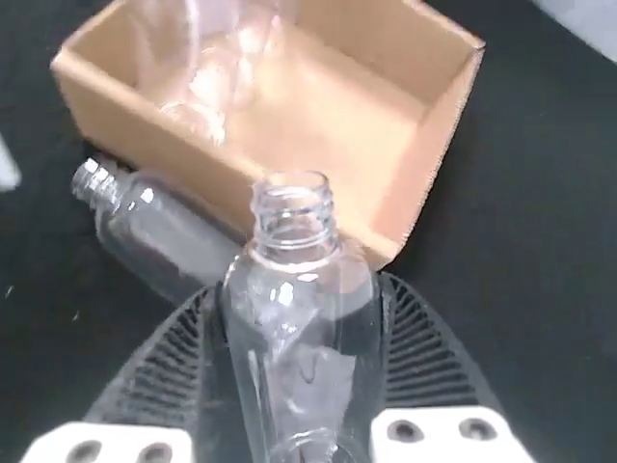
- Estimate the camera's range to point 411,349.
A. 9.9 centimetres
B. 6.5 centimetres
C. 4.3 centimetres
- A
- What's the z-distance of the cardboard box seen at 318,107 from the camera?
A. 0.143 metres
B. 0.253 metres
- B
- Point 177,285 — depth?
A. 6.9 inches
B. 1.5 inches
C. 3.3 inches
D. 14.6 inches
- A
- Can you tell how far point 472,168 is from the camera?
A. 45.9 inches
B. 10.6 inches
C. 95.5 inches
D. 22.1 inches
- B
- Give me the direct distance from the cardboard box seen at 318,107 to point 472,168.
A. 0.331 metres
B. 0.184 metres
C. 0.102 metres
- C
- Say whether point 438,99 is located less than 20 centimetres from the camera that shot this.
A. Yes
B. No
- B
